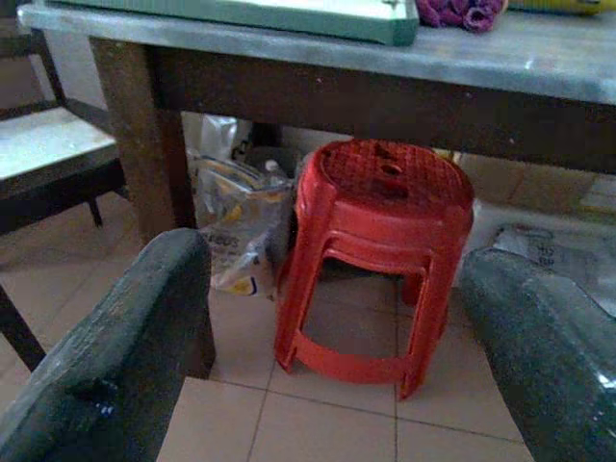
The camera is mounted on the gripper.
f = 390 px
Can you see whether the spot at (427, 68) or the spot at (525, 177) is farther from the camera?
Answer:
spot at (525, 177)
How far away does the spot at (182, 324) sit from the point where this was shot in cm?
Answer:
8.1
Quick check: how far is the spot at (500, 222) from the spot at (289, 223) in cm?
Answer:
50.8
